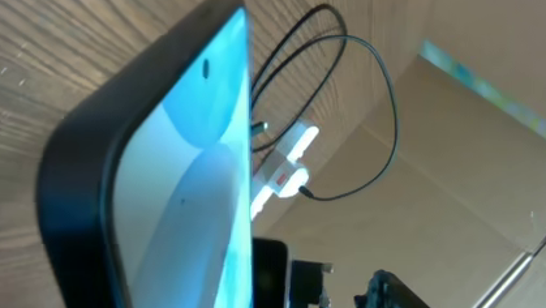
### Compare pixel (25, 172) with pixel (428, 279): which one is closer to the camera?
pixel (25, 172)

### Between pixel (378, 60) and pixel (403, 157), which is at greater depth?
pixel (403, 157)

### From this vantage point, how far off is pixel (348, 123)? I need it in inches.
35.4in

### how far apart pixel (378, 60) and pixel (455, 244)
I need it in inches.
17.8in

